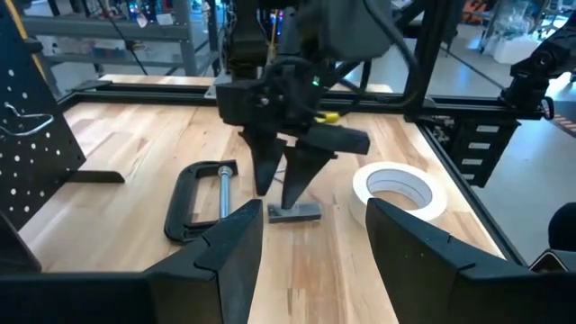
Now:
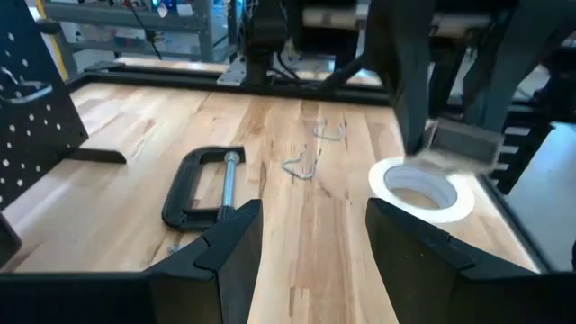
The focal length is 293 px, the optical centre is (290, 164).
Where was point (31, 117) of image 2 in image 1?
[33, 146]
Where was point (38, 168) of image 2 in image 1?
[42, 194]
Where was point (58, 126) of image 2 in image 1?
[58, 152]
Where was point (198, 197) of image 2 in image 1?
[196, 211]
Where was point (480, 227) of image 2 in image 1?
[454, 222]
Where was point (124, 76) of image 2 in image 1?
[113, 95]
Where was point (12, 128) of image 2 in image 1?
[16, 158]
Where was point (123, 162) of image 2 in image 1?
[121, 181]
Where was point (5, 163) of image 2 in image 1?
[13, 191]
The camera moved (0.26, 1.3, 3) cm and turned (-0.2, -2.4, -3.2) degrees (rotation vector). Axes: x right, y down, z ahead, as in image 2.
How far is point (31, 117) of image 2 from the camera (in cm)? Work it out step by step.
In image 1: (33, 146)
Lens distortion: small
Without the rotation = (33, 146) rotated by (0.2, 2.4, 3.2) degrees = (55, 132)
Disparity in x = 55 - 31 = 24 px
Pixels from centre = 55 - 290 = -235 px
Depth = (focal length * move right - pixels from centre * move ahead) / disparity = (293 * 0.26 - (-235) * 3) / 24 = (76.18 - (-705)) / 24 = 781.18 / 24 = 32.5 cm
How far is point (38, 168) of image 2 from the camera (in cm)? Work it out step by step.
In image 1: (42, 194)
Lens distortion: small
Without the rotation = (42, 194) rotated by (0.2, 2.4, 3.2) degrees = (61, 179)
Disparity in x = 61 - 38 = 23 px
Pixels from centre = 61 - 290 = -229 px
Depth = (focal length * move right - pixels from centre * move ahead) / disparity = (293 * 0.26 - (-229) * 3) / 23 = (76.18 - (-687)) / 23 = 763.18 / 23 = 33.2 cm
